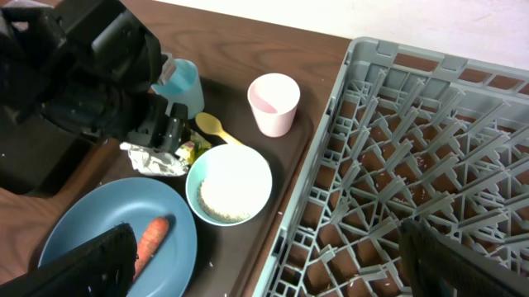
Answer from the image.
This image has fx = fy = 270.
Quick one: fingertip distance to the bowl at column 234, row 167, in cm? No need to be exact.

32

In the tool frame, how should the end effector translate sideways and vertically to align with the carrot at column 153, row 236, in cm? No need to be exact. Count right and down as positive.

(-15, 19)

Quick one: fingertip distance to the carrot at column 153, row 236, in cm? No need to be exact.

32

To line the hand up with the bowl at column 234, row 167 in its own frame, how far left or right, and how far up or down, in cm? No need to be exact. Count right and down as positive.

(-4, 13)

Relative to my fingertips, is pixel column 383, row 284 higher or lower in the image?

lower

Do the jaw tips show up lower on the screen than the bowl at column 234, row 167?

yes

